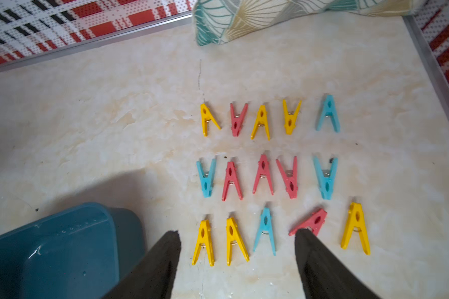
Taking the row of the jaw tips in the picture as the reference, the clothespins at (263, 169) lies above it.
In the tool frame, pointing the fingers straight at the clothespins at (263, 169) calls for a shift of 41mm to the right and 52mm down.
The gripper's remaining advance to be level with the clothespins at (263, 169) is 149mm.
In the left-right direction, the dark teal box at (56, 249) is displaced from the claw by 305mm to the left.
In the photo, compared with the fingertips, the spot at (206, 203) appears higher.
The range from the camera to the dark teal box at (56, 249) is 289mm.
